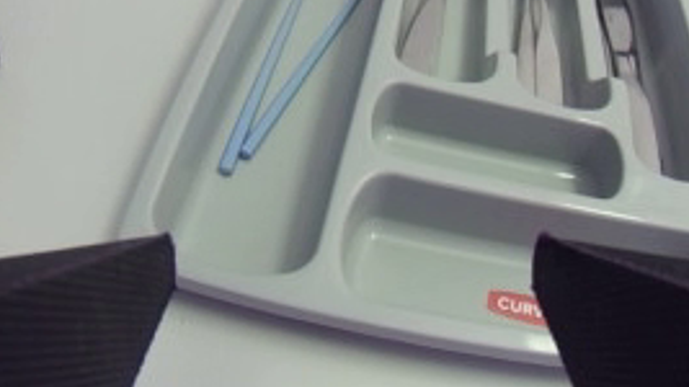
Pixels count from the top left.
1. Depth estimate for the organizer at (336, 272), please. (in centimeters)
23.1 cm
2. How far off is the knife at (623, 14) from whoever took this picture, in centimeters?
38.2 cm
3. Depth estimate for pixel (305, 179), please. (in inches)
11.5 in
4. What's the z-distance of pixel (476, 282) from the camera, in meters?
0.268 m
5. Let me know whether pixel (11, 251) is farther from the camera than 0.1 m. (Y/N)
Y
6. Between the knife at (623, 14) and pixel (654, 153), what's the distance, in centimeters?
13.3 cm
